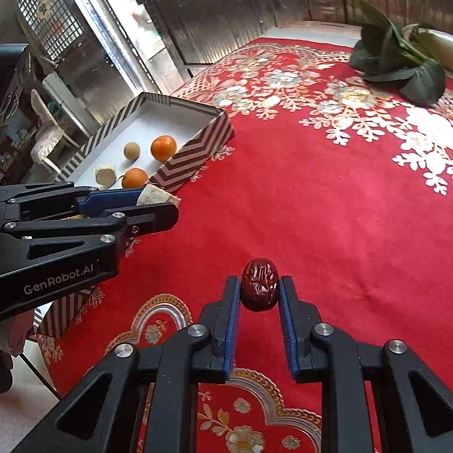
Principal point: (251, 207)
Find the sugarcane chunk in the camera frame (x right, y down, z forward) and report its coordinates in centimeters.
(-6.5, -1.9, 15.3)
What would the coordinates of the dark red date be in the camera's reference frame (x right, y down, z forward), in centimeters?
(0.3, 3.0, 11.5)
